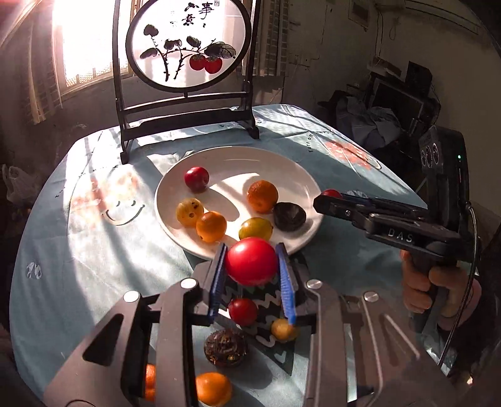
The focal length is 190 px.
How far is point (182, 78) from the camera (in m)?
0.382
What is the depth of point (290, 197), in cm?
32.1
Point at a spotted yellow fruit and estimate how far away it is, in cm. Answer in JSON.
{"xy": [189, 211], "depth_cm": 24.1}
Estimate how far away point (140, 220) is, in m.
0.260
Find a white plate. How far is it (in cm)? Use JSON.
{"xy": [301, 175], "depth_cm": 33.7}
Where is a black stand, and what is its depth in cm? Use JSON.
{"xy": [188, 47], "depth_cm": 33.1}
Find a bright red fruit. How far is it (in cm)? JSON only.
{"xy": [251, 261], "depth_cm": 10.0}
